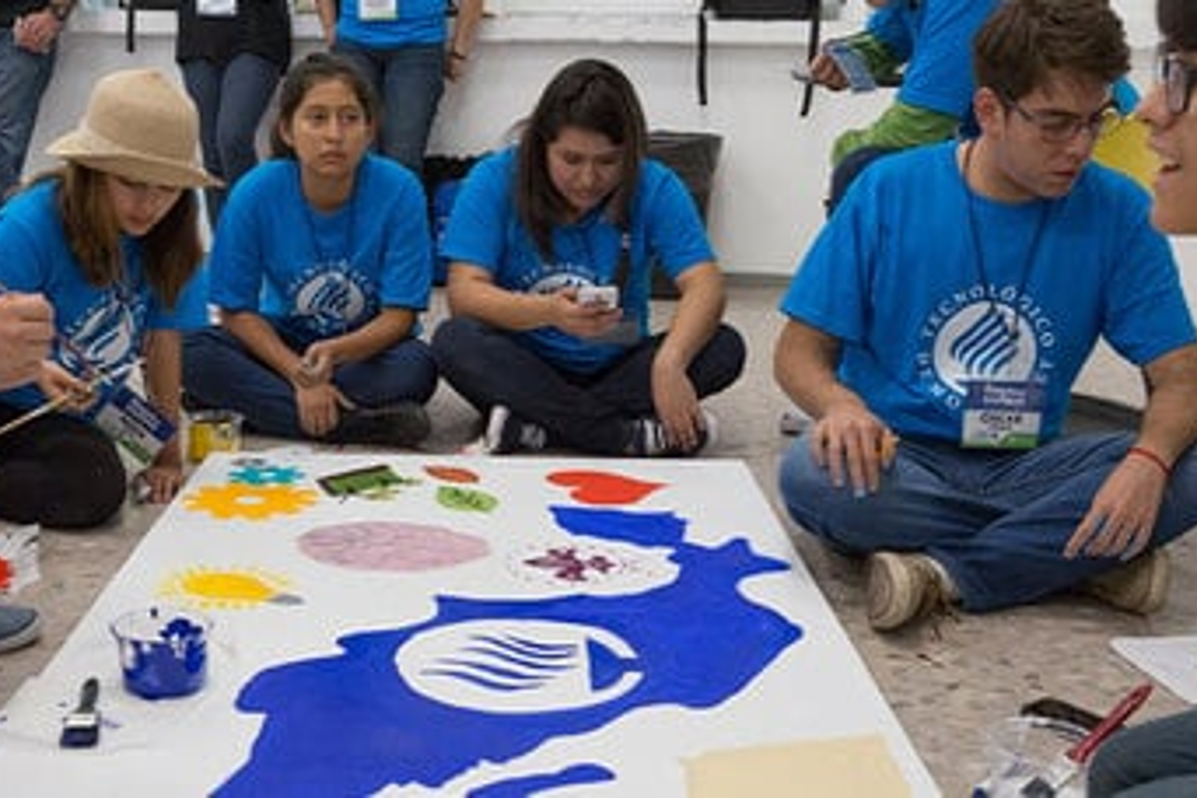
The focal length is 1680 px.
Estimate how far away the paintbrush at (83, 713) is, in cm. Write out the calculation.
Edge pixels: (87, 677), (79, 749)
Real size across the view ≈ 6.9 cm
Apparent size = √((87 - 79)² + (749 - 677)²) = 72 px
Depth = focal length · real size / apparent size = 1680 · 6.9 / 72 = 161.0 cm
